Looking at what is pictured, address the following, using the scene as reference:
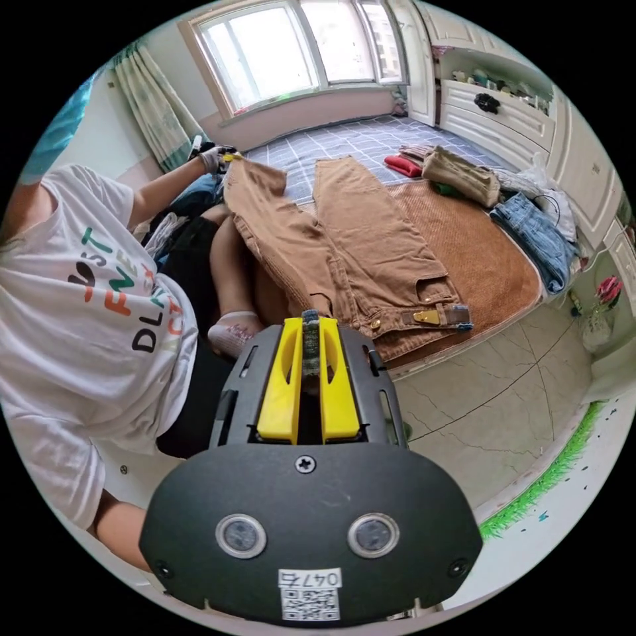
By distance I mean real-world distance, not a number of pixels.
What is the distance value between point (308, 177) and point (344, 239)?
63.0 cm

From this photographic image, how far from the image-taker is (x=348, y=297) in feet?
1.795

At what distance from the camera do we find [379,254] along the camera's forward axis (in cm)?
61.2

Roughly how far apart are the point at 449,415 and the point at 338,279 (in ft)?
3.408

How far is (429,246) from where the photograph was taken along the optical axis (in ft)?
1.888

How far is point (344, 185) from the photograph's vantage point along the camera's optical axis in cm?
81.5

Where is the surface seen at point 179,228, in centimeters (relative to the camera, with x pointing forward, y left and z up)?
(64.8, 65.0, 43.6)

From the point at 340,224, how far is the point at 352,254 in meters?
0.180

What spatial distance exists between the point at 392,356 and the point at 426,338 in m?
0.110

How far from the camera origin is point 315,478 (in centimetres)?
4.3

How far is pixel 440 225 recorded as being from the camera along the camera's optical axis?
59.7 centimetres

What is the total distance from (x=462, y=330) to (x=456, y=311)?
0.058 meters

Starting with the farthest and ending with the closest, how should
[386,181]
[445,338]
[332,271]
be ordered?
[386,181], [332,271], [445,338]

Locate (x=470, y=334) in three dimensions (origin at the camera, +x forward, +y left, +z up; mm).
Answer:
(425, -419, -33)

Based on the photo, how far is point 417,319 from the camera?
47.3 cm

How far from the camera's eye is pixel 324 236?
67.5cm

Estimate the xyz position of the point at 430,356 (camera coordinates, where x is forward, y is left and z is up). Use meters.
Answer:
(0.440, -0.289, -0.087)

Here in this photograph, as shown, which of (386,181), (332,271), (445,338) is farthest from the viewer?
(386,181)

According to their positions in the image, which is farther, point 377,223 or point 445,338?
point 377,223

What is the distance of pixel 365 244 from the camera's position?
0.637 meters

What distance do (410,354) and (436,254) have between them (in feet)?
1.247

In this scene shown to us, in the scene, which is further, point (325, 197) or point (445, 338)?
point (325, 197)

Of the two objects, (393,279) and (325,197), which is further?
(325,197)
